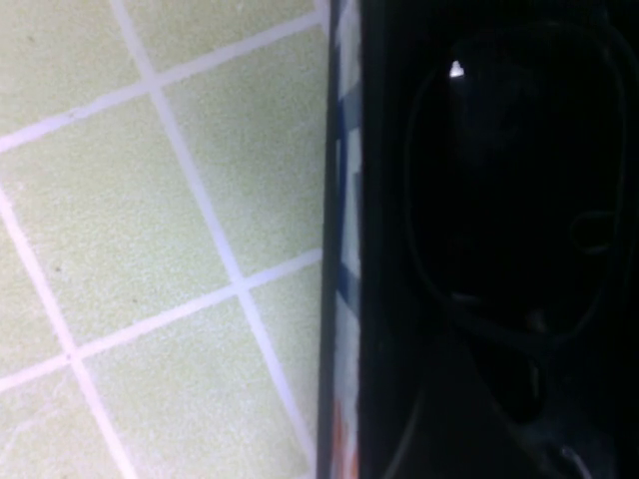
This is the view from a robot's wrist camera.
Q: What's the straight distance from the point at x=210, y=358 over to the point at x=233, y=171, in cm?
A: 4.4
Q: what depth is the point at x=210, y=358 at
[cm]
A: 14.0
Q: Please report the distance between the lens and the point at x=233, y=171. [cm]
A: 13.6
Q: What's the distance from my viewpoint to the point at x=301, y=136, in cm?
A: 13.6
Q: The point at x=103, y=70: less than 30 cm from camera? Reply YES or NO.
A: YES
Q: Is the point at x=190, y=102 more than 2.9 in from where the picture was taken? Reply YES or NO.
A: YES
